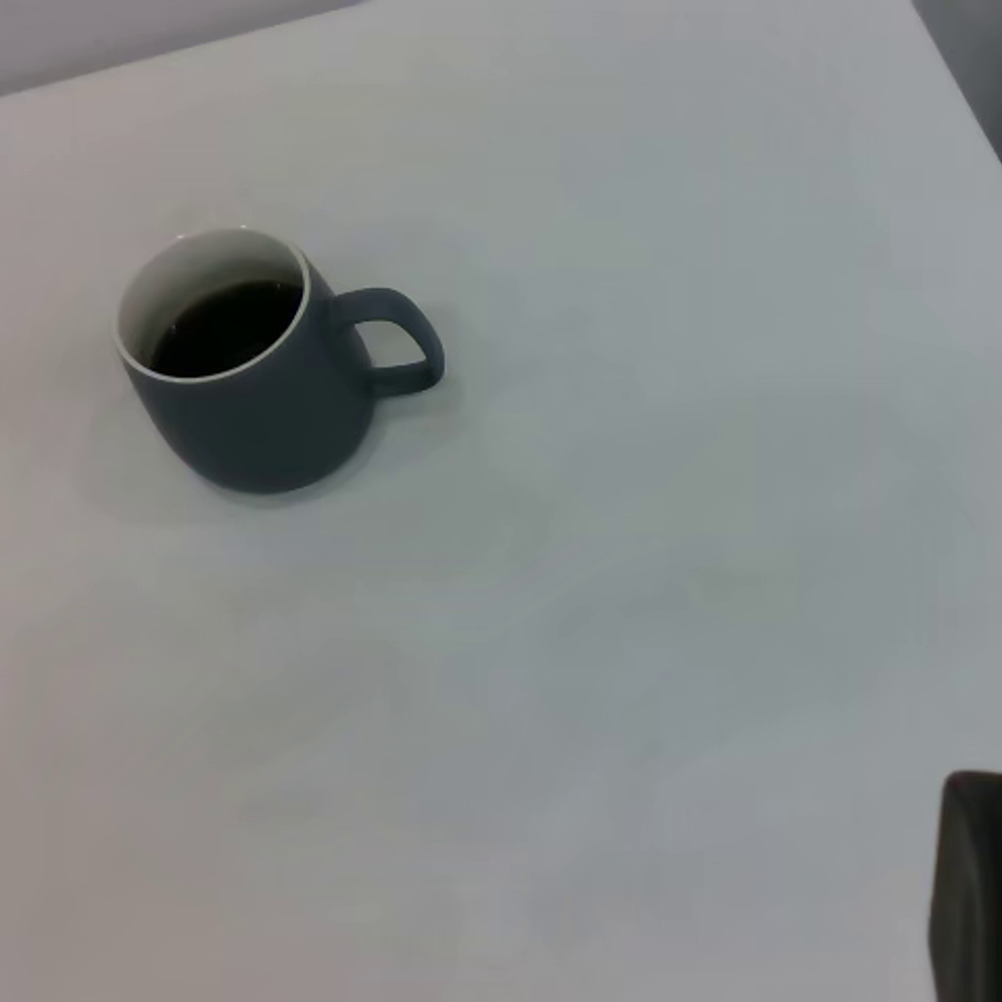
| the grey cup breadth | 0.114 meters. |
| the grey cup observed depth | 0.515 meters. |
